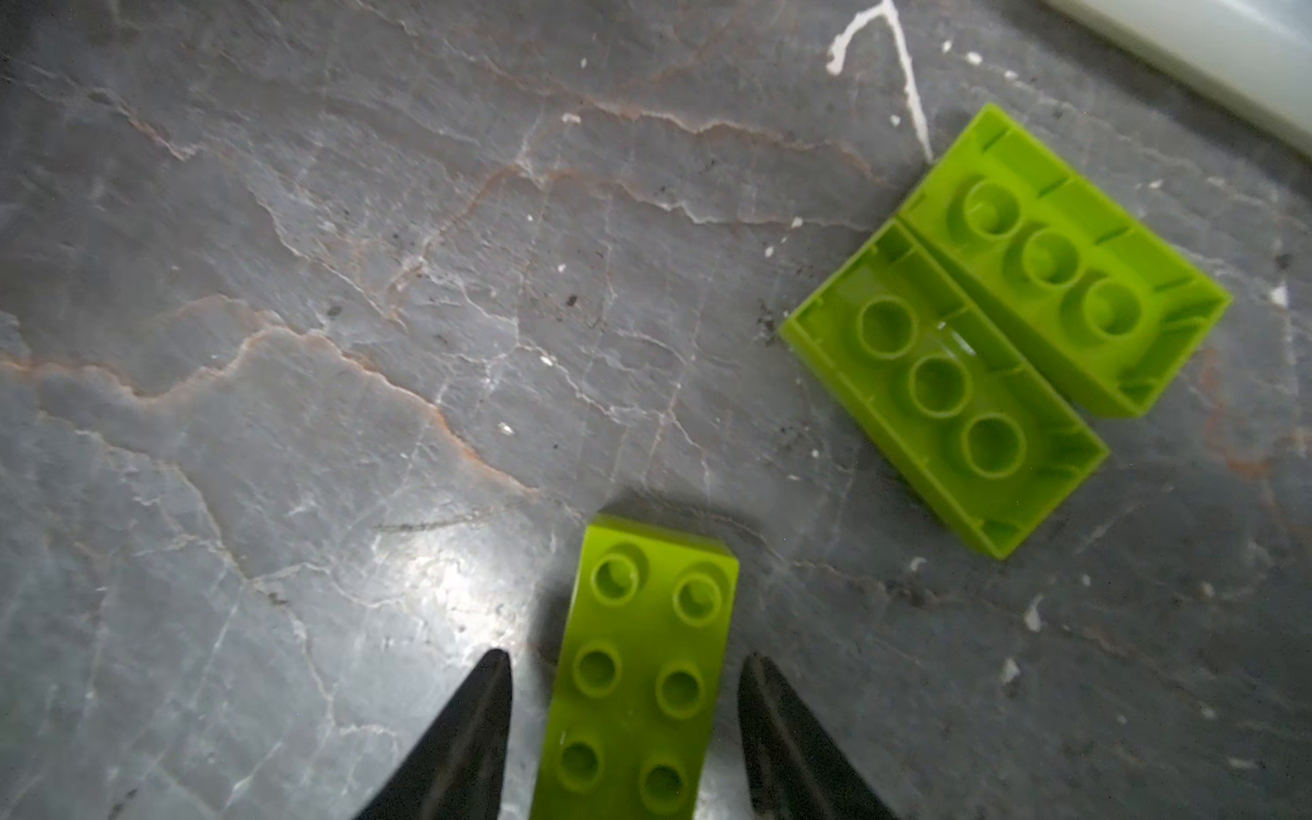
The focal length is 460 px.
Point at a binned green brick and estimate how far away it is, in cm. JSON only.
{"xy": [631, 719], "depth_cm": 8.8}
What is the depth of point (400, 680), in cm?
11.0
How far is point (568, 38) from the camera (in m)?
0.120
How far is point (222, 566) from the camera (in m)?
0.114
